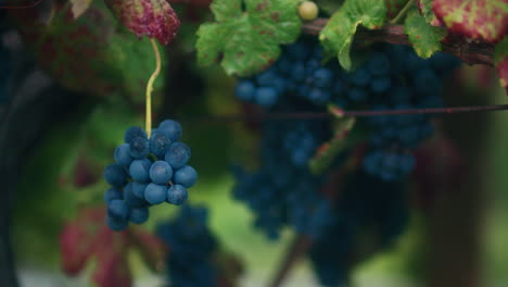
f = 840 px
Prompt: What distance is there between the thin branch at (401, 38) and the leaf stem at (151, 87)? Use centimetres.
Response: roughly 17.8cm

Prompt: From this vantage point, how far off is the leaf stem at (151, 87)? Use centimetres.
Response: Maybe 58.9cm.

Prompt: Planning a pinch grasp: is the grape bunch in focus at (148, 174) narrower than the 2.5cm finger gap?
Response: No

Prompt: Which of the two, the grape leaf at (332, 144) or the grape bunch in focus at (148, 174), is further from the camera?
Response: The grape leaf is further away.

